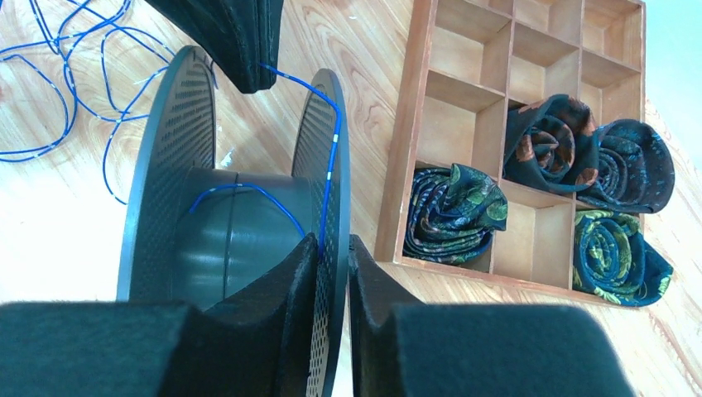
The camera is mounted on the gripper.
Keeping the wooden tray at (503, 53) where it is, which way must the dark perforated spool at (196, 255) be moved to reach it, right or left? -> Right
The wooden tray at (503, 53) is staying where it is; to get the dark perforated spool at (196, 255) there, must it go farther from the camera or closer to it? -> Farther
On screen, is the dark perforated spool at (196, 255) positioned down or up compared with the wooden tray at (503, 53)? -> Down
